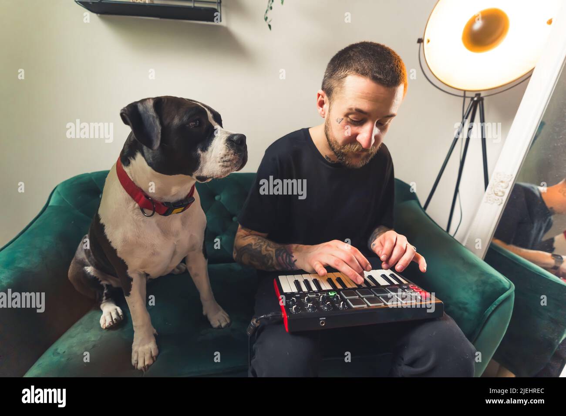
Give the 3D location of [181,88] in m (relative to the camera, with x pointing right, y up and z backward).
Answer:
(-0.43, 0.51, -1.07)

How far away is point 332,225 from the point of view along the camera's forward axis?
36.3 inches

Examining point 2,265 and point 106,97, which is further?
point 106,97

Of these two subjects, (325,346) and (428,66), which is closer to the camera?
(325,346)

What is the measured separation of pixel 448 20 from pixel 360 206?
2.53 ft

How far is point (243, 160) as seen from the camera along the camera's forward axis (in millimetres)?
707

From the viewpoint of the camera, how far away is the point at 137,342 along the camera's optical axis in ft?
2.54

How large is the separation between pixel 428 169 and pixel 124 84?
146cm

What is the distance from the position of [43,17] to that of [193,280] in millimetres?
1151

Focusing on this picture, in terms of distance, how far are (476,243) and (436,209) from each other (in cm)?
33

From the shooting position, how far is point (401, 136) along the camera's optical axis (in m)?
1.22

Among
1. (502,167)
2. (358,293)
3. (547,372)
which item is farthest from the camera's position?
(502,167)

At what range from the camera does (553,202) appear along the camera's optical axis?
0.96 meters

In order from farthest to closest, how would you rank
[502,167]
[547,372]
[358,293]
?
1. [502,167]
2. [547,372]
3. [358,293]

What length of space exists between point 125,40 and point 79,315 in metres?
1.07

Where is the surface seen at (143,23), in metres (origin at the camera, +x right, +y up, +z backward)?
(-0.57, 0.75, -1.03)

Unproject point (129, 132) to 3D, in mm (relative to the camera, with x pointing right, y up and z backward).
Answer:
(-662, 327, -1086)

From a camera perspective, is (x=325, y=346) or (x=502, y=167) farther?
(x=502, y=167)

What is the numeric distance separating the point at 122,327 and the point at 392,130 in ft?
4.45

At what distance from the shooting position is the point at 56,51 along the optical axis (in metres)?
0.97

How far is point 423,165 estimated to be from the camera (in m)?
1.30

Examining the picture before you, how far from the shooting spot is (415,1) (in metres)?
1.06

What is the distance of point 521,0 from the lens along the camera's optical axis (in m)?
0.92
